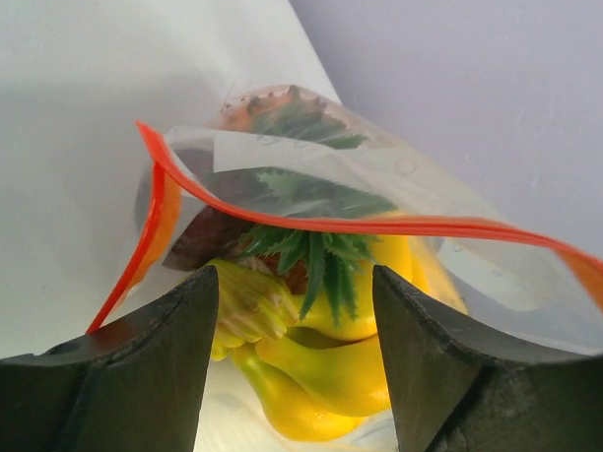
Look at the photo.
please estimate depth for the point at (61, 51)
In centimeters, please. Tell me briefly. Seen from the camera, the point at (61, 51) lies at a depth of 23.1 centimeters.
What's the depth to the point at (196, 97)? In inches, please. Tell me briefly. Looking through the camera, the point at (196, 97) is about 12.2 inches away.
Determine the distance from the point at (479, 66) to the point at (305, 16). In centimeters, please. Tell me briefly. From the point at (479, 66) to the point at (305, 16) it is 25.5 centimeters.
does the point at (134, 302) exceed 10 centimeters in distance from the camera yes
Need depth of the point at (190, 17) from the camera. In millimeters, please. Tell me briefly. The point at (190, 17) is at a depth of 342 millimeters.
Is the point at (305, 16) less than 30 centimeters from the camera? no
